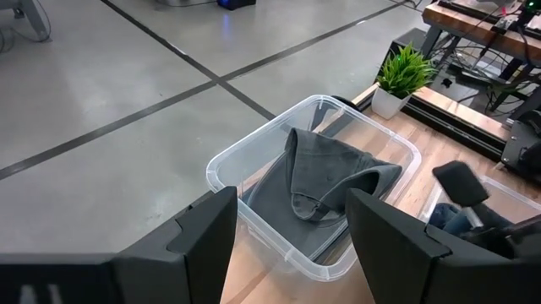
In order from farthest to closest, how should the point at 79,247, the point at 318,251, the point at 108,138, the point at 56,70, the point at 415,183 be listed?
the point at 56,70 > the point at 108,138 > the point at 79,247 > the point at 415,183 > the point at 318,251

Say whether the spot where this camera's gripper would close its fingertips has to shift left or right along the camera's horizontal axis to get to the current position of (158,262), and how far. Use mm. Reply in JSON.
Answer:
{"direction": "left", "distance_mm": 29}

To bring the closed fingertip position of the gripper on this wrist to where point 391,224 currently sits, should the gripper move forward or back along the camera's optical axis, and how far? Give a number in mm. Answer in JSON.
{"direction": "back", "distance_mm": 34}

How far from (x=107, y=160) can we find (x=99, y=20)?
1880mm

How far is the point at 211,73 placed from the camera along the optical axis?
225.9cm

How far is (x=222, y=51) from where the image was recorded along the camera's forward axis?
8.381 ft

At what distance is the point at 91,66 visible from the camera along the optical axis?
2.100 meters

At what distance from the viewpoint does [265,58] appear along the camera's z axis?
2.561 meters

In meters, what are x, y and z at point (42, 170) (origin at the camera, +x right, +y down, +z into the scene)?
(-1.204, 0.083, 1.420)

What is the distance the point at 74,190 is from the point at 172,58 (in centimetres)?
140.1

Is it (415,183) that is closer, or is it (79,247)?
(415,183)

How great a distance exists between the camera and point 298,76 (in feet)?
7.984

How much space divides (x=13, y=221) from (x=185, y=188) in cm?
75.5

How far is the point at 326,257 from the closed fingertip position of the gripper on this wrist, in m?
0.229

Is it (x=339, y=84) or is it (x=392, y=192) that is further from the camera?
(x=339, y=84)

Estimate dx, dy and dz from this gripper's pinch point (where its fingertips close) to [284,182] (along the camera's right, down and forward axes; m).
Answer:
(0.008, 0.024, 0.303)

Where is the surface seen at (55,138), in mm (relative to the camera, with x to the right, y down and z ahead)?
(-1257, -89, 1569)

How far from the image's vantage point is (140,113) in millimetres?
1812

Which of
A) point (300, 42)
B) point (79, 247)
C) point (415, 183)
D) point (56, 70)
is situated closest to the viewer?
point (415, 183)

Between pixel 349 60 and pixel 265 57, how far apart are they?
86.7cm

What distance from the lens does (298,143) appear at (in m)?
0.408

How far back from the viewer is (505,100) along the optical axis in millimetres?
2299

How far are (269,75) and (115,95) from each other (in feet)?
3.941

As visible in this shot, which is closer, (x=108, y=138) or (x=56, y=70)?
(x=108, y=138)

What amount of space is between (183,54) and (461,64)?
2387 millimetres

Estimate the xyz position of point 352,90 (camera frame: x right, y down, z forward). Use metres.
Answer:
(0.697, -0.555, 2.385)

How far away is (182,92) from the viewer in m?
2.035
